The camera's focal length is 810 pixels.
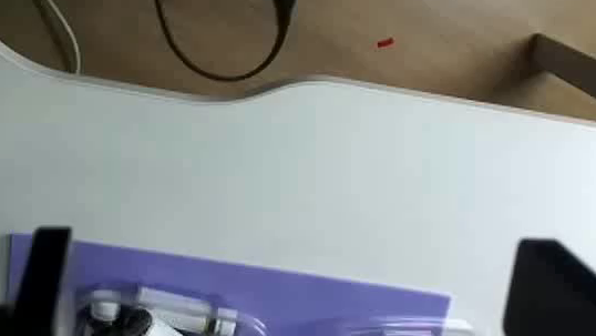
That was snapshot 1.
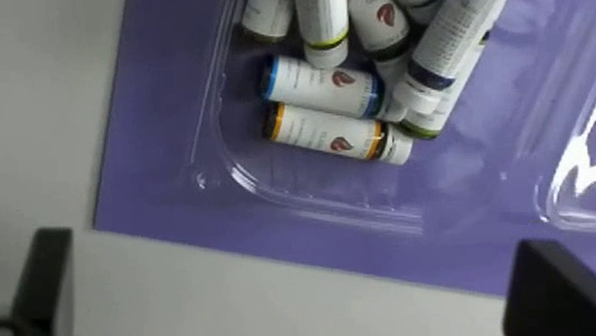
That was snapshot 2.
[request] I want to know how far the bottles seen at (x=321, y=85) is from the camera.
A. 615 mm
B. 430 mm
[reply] B
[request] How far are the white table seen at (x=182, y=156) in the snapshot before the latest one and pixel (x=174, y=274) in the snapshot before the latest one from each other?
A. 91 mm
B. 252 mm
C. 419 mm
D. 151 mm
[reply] A
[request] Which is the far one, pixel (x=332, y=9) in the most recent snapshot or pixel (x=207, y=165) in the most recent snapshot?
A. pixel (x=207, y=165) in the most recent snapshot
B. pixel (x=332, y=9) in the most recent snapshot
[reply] A
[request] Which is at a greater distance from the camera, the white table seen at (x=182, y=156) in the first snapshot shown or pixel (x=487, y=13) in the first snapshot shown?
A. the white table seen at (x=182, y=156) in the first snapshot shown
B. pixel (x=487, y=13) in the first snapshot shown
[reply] B
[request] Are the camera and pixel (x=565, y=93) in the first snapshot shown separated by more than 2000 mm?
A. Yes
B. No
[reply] B
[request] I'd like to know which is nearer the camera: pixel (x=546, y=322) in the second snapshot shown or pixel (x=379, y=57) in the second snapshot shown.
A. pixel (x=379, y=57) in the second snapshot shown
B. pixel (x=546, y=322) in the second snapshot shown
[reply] B
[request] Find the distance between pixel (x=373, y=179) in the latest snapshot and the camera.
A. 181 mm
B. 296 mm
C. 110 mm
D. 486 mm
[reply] D
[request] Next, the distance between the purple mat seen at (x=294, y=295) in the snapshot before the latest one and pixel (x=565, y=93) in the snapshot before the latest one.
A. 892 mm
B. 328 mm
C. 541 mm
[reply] A
